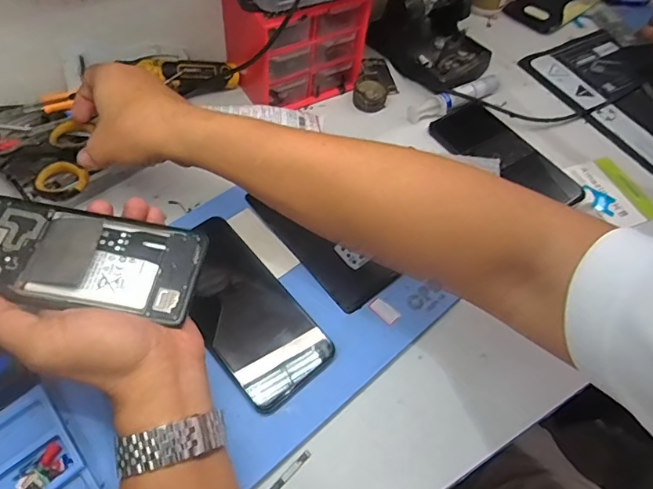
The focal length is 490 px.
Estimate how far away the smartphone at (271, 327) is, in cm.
40.1
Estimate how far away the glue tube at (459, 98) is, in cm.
57.2
